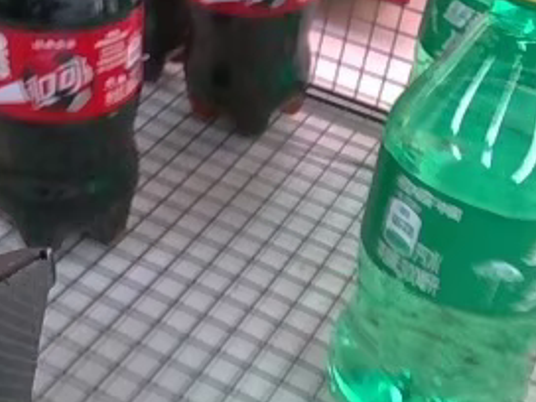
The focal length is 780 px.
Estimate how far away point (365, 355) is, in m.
0.238
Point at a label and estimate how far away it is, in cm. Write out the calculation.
Position in the image: (26, 75)
Opposite edges: (52, 33), (55, 124)
Apparent size = sqrt((55 - 52)^2 + (124 - 33)^2) = 91 px
Physical size: about 3.0 cm
Depth = focal length * physical size / apparent size = 780 * 3.0 / 91 = 25.7 cm
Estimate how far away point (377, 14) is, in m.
0.479
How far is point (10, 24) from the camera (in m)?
0.239
